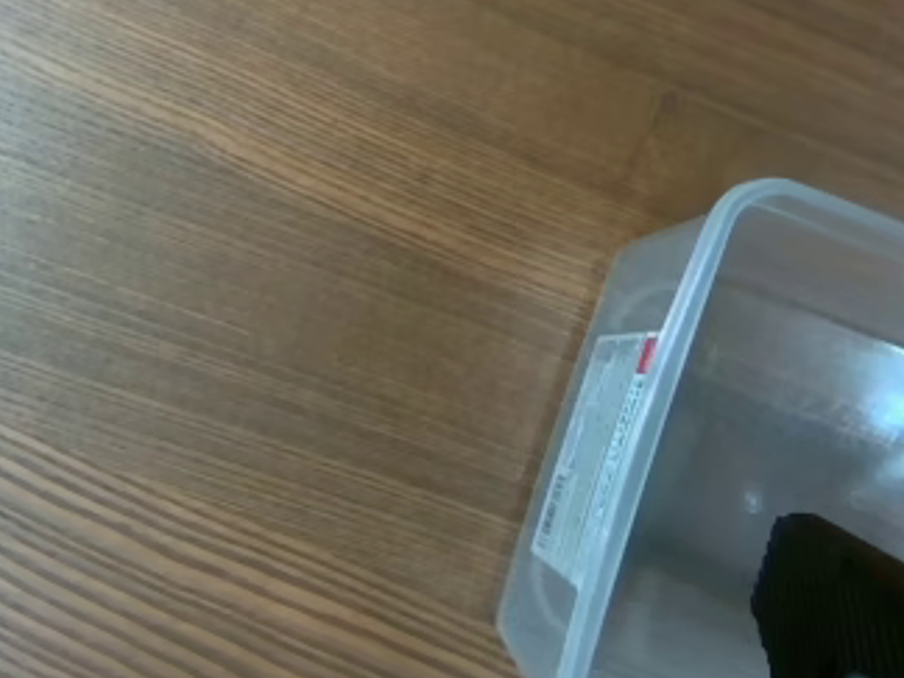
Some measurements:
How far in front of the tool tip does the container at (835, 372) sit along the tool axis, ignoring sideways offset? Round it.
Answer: 9 inches forward.
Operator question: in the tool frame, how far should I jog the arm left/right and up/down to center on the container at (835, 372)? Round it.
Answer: Go 8 inches right and 5 inches down.
